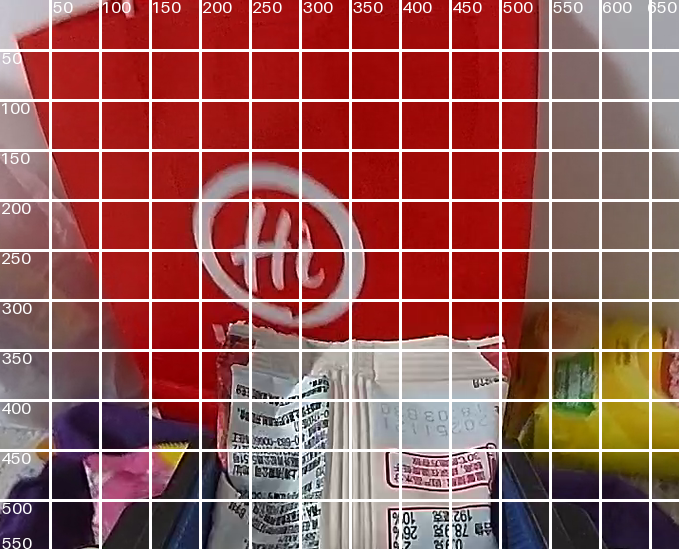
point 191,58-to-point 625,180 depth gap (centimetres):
10
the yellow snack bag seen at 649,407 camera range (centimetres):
30
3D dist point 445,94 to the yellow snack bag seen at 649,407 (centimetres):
22
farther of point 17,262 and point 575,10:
point 17,262
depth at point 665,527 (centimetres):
25
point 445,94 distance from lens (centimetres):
20
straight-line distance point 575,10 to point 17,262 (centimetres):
35
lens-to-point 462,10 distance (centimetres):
18
